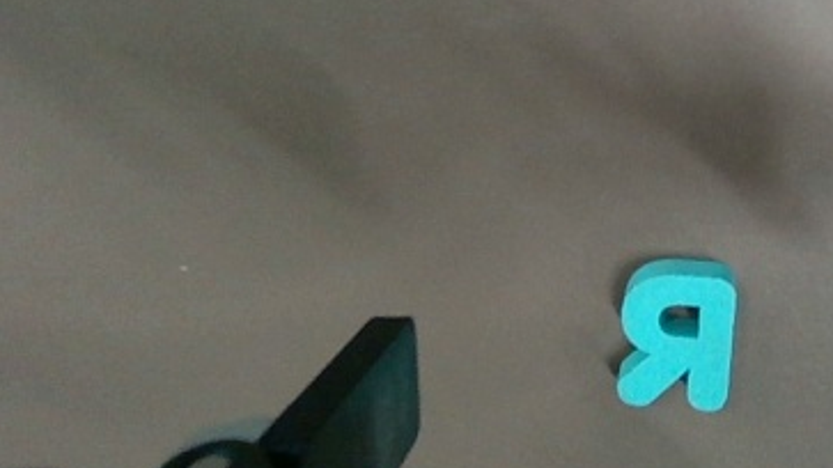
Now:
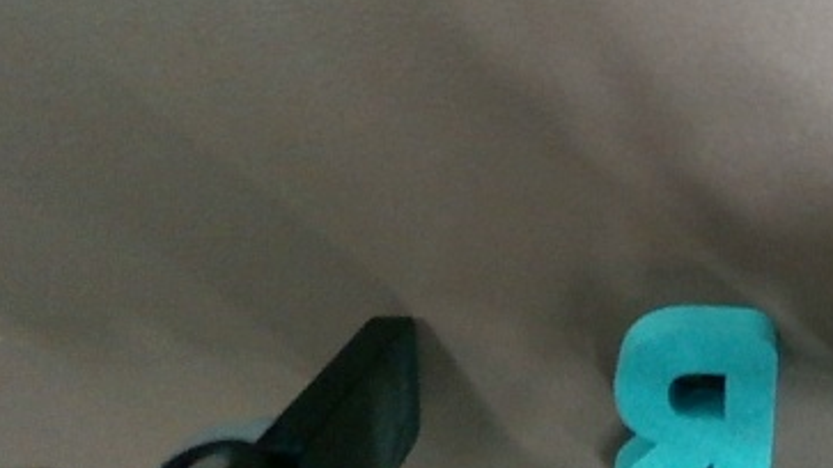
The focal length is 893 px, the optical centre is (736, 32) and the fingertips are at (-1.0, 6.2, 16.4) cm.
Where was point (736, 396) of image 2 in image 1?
[706, 323]
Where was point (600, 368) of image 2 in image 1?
[605, 293]
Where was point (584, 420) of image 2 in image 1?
[592, 334]
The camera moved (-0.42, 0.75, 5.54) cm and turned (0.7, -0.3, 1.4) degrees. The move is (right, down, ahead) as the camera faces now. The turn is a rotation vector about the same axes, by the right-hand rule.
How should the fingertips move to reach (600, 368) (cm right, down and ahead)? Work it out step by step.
In image 1: (605, 293)
Lens distortion: small
Without the rotation = (605, 293) rotated by (-0.7, 0.3, -1.4) degrees = (616, 308)
Parallax in y = 308 − 368 = -60 px
Pixels from centre = 308 − 32 = 276 px
Depth = (focal length × move down − pixels from centre × move ahead) ÷ parallax = (893 × 0.75 − 276 × 5.54) ÷ (-60) = (669.75 − 1529.04) ÷ (-60) = -859.29 ÷ (-60) = 14.3 cm
Right of the camera = (x − centre x) × depth ÷ focal length = (600 − 736) × 14.3 ÷ 893 = -2.2 cm
Down from the camera = (y − centre y) × depth ÷ focal length = (368 − 32) × 14.3 ÷ 893 = 5.4 cm
Offset = (right, down, depth) − fingertips = (-2.2, 5.4, 14.3) − (-1.0, 6.2, 16.4) = (-1.2, -0.8, -2.1) cm
Would closing now pinch that exact spot? maybe
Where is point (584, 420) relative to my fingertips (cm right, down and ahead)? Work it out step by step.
In image 1: (592, 334)
Lens distortion: small
Without the rotation = (592, 334) rotated by (-0.7, 0.3, -1.4) degrees = (604, 349)
Parallax in y = 349 − 420 = -71 px
Pixels from centre = 349 − 32 = 317 px
Depth = (focal length × move down − pixels from centre × move ahead) ÷ parallax = (893 × 0.75 − 317 × 5.54) ÷ (-71) = (669.75 − 1756.18) ÷ (-71) = -1086.43 ÷ (-71) = 15.3 cm
Right of the camera = (x − centre x) × depth ÷ focal length = (584 − 736) × 15.3 ÷ 893 = -2.6 cm
Down from the camera = (y − centre y) × depth ÷ focal length = (420 − 32) × 15.3 ÷ 893 = 6.6 cm
Offset = (right, down, depth) − fingertips = (-2.6, 6.6, 15.3) − (-1.0, 6.2, 16.4) = (-1.6, 0.4, -1.1) cm
Would closing now pinch that exact spot? yes
